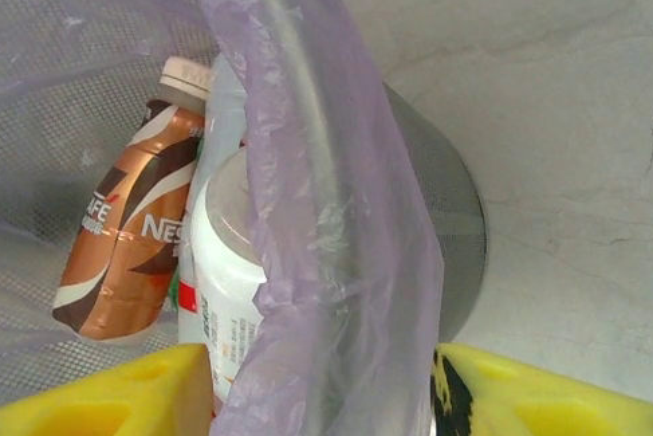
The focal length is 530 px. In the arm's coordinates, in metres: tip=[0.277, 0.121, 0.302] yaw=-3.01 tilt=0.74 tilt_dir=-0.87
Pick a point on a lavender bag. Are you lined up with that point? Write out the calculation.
Lavender bag: pixel (330, 251)
Spot straight below the gripper: (356, 353)
Offset right in the image ≈ -0.003 m
Offset up in the image ≈ 0.021 m
Image right, in the arm's axes = (cos(yaw), sin(yaw)) = (cos(-3.01), sin(-3.01)) = (-0.991, -0.131)
Image up, in the arm's axes = (-sin(yaw), cos(yaw)) = (0.131, -0.991)
Move = offset right · image right + offset up · image up = -0.003 · (-0.991, -0.131) + 0.021 · (0.131, -0.991) = (0.006, -0.020) m
Goal = tip + move = (0.277, 0.121) + (0.006, -0.020) = (0.283, 0.101) m
Distance to move = √(0.006² + (-0.020)²) = 0.021 m
Lined up (within 0.02 m)? 0.021 ≥ 0.02, so no
